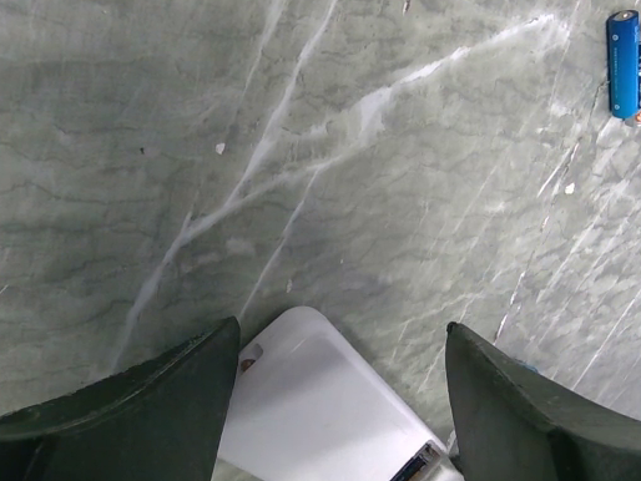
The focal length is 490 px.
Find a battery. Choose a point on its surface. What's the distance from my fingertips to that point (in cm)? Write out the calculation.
Where the fingertips would meet: at (339, 331), depth ≈ 14.9 cm
Battery: at (622, 26), depth ≈ 18.5 cm
Ahead = object depth − fingertip depth = 18.5 − 14.9 = 3.6 cm
Right of the fingertips ≈ 10.7 cm
Down from the fingertips ≈ -11.2 cm
Straight-line distance = √(ahead² + right² + down²) = √(3.6² + 10.7² + (-11.2)²) = 15.9 cm
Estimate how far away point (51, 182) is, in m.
0.109
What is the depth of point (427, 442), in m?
0.216
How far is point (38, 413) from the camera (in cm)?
7.7
